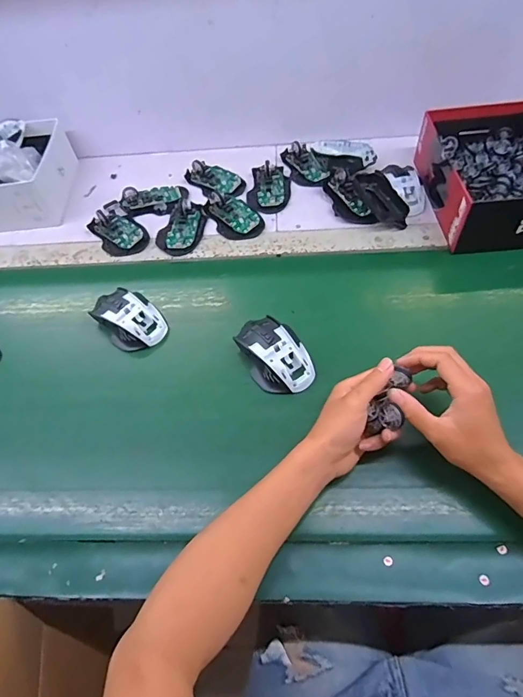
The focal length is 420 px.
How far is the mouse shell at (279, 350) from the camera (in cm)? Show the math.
Opposite edges: (258, 319), (295, 393)
Real size: about 10.4 cm
Size in the image = sqrt((295 - 258)^2 + (393 - 319)^2) = 83 px
Depth = focal length * real size / size in the image = 420 * 10.4 / 83 = 52.6 cm
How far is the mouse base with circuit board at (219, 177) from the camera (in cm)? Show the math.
Opposite edges: (186, 170), (242, 193)
Real size: about 10.7 cm
Size in the image = sqrt((242 - 186)^2 + (193 - 170)^2) = 61 px
Depth = focal length * real size / size in the image = 420 * 10.7 / 61 = 73.7 cm
